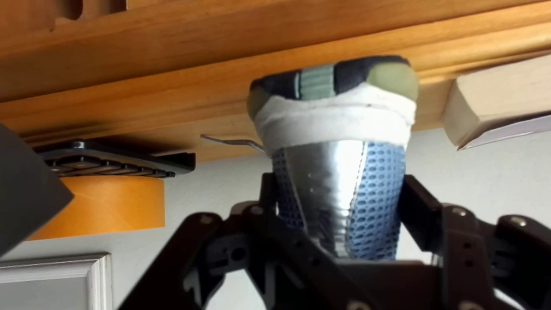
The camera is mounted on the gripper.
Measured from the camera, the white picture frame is 18 in away.
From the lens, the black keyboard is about 8 in away.
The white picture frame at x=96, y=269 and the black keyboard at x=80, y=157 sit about 13 in from each other.
